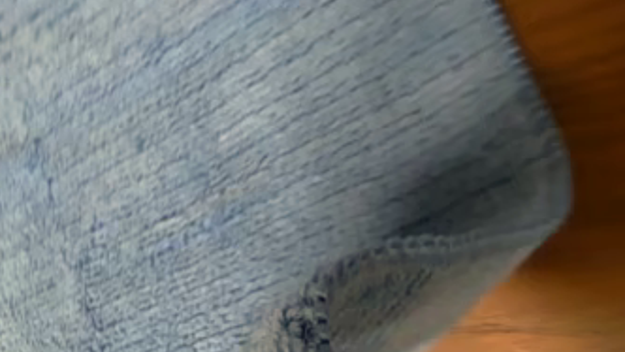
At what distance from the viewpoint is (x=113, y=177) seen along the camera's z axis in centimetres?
18.7

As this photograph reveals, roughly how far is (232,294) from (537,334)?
0.263ft

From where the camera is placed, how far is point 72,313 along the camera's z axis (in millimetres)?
193

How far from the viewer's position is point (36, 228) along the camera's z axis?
0.654 feet

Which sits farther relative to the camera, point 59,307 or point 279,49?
point 59,307

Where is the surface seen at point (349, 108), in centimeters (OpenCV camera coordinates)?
(0.9, -1.7, 15.7)

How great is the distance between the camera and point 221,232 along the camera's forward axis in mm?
171

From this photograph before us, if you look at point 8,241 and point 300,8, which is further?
point 8,241

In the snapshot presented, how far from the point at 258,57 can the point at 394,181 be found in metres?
0.05

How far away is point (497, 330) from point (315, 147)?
0.209 ft

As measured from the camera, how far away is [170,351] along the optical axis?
0.18 metres

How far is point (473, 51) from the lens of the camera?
0.15m

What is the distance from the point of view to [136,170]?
18.3 centimetres

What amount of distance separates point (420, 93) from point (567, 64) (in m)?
0.03

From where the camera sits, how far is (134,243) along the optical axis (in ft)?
0.60

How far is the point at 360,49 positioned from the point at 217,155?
49 mm

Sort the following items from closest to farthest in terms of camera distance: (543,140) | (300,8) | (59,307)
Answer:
1. (543,140)
2. (300,8)
3. (59,307)

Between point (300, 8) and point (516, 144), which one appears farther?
point (300, 8)

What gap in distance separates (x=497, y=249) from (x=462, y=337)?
23mm

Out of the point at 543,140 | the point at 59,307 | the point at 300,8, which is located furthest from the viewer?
the point at 59,307

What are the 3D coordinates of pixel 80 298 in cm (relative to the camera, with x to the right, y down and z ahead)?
(-7.5, 3.9, 19.1)

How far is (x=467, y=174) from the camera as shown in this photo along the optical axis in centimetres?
14.6

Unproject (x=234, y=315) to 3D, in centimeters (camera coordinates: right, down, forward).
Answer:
(-2.2, 3.9, 16.9)
